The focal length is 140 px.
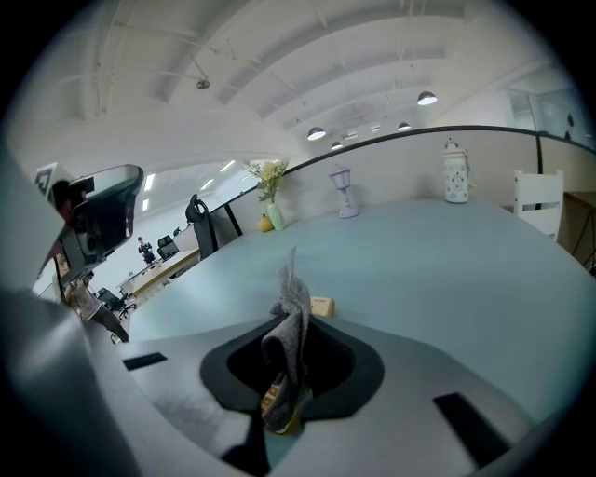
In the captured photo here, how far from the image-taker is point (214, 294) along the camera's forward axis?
0.966ft

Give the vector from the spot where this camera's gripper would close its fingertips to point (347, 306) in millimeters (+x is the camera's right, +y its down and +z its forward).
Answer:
(71, 28, 59)

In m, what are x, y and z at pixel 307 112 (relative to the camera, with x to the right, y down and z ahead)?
(0.323, -4.214, 3.572)

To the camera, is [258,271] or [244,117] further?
[244,117]

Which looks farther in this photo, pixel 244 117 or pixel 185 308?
pixel 244 117

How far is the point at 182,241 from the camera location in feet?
5.190

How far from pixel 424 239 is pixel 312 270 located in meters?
0.231

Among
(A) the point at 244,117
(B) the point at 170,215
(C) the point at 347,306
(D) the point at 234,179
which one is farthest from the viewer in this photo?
(D) the point at 234,179

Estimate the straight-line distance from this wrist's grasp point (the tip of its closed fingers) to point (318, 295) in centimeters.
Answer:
10.6

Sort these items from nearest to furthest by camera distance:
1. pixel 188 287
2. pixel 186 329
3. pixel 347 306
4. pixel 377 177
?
pixel 347 306 < pixel 186 329 < pixel 188 287 < pixel 377 177

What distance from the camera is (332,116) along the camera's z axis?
13.114 ft

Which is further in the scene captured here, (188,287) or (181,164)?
(181,164)

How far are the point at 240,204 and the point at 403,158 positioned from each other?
2.879ft

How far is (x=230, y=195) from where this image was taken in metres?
5.323

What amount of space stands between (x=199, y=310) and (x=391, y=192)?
715mm

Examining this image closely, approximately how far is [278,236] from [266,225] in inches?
7.02

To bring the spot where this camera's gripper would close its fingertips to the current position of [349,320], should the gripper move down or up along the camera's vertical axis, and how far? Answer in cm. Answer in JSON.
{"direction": "down", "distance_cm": 3.7}

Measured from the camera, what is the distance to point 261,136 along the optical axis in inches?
136.31

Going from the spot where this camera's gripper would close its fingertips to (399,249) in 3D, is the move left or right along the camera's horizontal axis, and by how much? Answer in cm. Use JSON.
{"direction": "right", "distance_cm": 19.5}

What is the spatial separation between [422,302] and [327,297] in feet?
0.403

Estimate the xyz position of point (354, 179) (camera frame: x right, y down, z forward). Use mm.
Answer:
(230, -257, 520)

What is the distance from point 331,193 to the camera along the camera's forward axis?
588 mm

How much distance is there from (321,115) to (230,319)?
5.807m

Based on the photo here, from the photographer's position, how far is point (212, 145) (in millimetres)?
2363

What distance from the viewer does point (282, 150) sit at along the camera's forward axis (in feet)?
13.900

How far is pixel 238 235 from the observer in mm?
979

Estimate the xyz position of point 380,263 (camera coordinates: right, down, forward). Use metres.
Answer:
(0.140, 0.035, 0.216)
